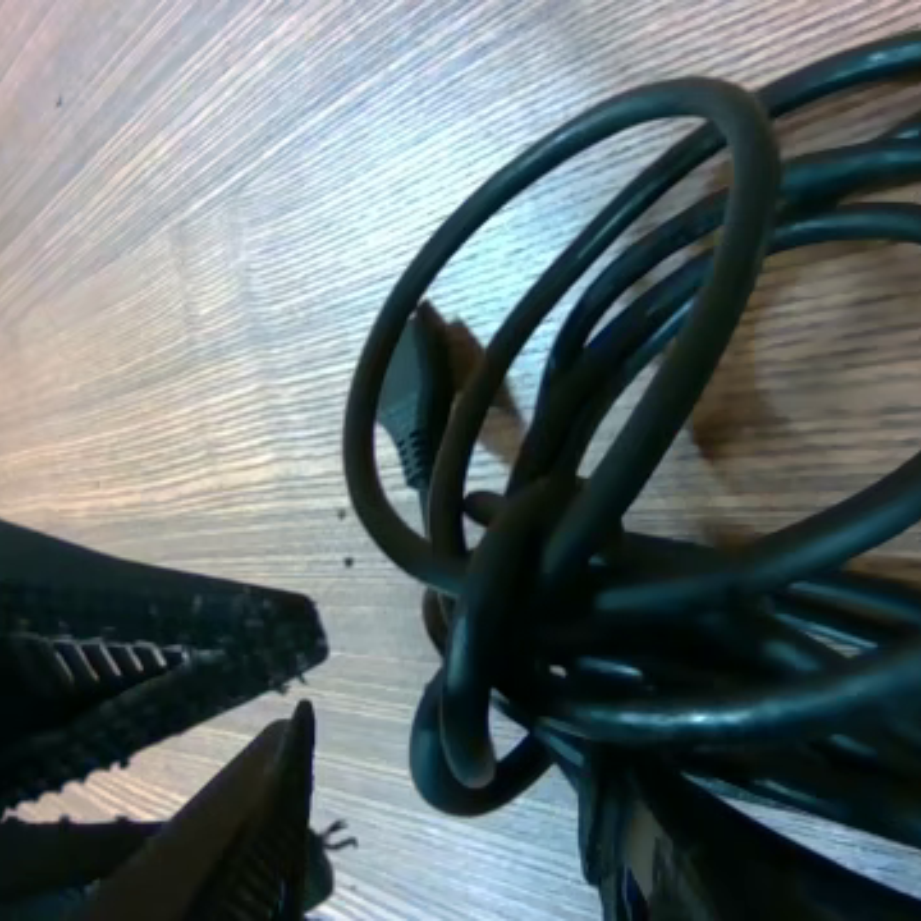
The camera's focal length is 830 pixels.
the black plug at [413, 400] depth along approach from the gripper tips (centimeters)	11.0
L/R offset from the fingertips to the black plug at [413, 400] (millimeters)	left: 12
